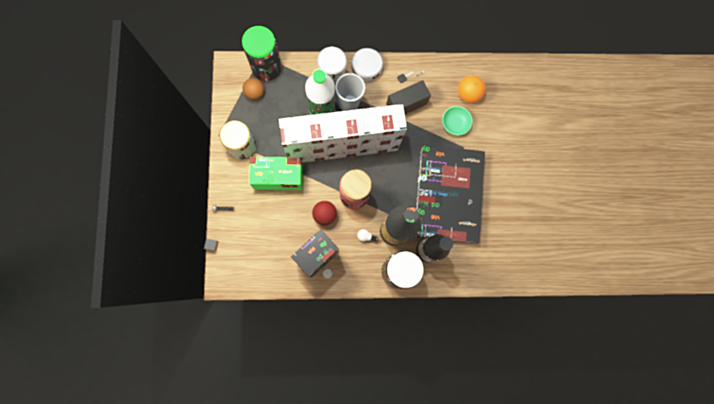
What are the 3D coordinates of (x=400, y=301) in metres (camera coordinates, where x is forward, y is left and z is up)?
(2.188, -0.192, -0.442)

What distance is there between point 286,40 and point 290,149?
4.520ft

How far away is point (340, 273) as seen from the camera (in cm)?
126.6

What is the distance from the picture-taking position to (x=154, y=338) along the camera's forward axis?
2.120 meters

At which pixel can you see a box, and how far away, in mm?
(275, 173), 1227 mm

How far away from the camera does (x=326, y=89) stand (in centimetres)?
116.7

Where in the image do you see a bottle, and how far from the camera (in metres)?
[434, 248], 1.113 metres

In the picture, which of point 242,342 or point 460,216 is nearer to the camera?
point 460,216

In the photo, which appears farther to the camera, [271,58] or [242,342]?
[242,342]

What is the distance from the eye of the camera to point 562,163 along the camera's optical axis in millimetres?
1340

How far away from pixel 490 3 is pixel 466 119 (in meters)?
1.394

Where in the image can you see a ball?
(253, 88)

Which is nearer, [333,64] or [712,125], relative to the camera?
[333,64]

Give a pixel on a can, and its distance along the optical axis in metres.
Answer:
(367, 64), 1.328 metres

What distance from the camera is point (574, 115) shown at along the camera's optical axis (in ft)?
4.477

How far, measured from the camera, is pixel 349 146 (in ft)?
3.989

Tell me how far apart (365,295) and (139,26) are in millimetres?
1869

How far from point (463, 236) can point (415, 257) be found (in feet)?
0.640

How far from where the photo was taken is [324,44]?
7.806ft

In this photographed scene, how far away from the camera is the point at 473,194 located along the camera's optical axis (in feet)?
4.214

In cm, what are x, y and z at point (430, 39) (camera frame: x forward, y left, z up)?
(240.5, -35.9, 79.4)
